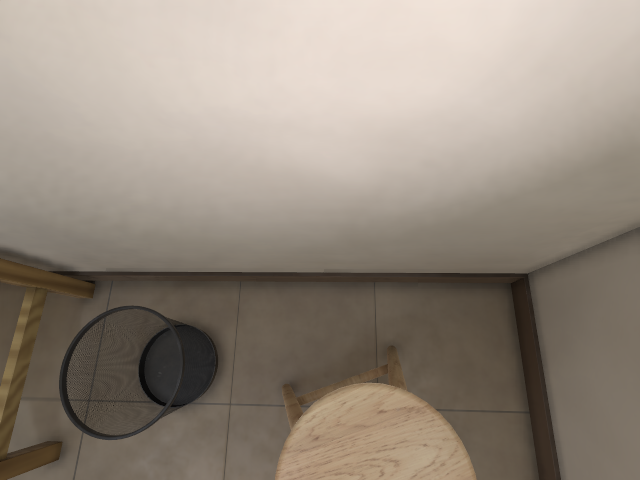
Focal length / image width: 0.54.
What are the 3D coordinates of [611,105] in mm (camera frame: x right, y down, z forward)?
(252, -116, 306)

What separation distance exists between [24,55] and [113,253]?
63.3cm

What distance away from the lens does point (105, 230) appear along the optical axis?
657mm

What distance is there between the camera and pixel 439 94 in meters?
0.30

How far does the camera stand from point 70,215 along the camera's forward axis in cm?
58.5

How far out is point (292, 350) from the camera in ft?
3.26

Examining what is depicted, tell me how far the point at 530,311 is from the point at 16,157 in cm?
106.5

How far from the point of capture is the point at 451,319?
39.15 inches

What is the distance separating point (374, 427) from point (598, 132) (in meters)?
0.47

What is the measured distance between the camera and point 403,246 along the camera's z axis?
0.72 meters

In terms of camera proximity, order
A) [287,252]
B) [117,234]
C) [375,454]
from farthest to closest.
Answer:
[287,252]
[117,234]
[375,454]

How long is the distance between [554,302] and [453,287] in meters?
0.25

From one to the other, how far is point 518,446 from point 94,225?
1.09m

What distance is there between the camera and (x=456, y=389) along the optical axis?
940 mm

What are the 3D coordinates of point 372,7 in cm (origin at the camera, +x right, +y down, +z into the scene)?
(3.3, -14.7, 22.2)

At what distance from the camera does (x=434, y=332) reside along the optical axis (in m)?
0.99

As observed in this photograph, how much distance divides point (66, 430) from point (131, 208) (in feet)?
2.66

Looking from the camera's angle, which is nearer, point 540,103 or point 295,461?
point 540,103

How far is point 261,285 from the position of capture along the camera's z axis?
1.05 m

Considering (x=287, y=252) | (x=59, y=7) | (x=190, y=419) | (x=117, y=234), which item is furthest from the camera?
(x=190, y=419)

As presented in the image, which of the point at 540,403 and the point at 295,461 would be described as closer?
the point at 295,461

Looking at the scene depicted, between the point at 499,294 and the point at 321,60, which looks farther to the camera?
the point at 499,294

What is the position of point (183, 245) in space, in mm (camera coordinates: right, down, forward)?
(-288, 12, 744)
